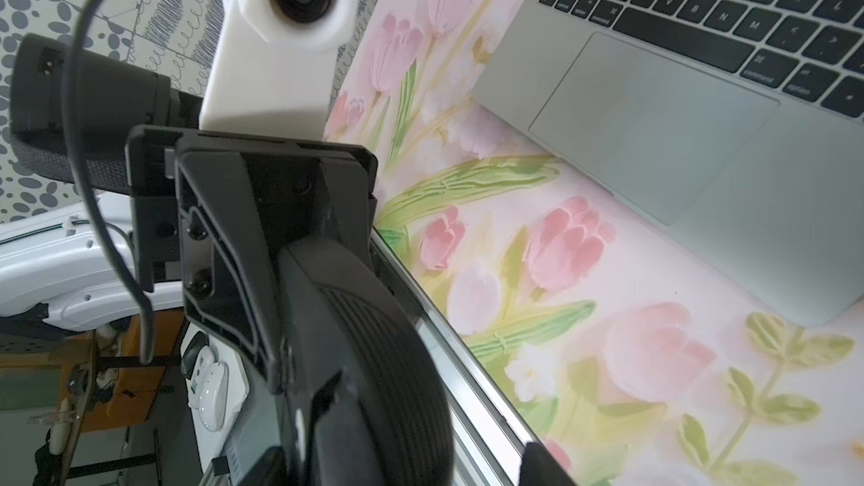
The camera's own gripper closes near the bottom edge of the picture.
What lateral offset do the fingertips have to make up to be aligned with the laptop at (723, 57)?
20.2 cm to the right.
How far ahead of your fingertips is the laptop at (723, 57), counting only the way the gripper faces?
20.6 cm.
